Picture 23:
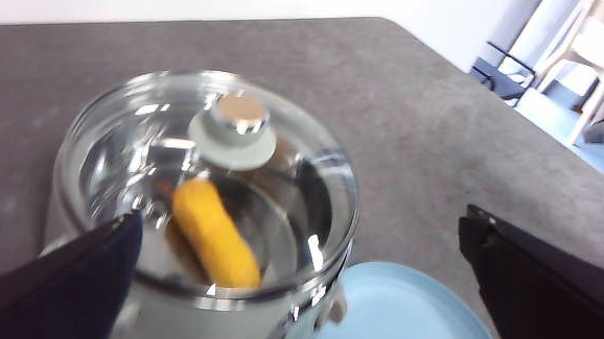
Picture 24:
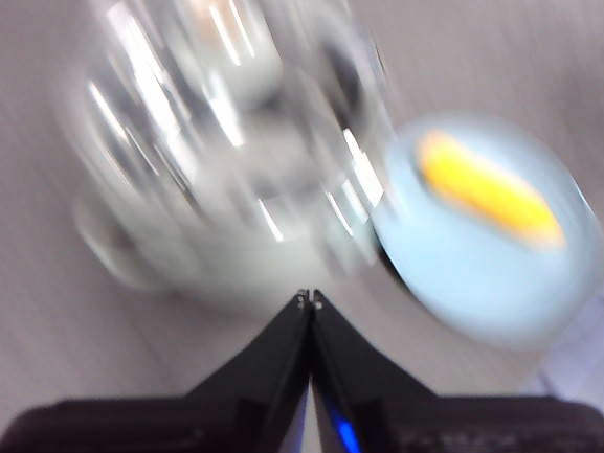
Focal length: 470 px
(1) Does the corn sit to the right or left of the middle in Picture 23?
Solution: left
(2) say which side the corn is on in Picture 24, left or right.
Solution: right
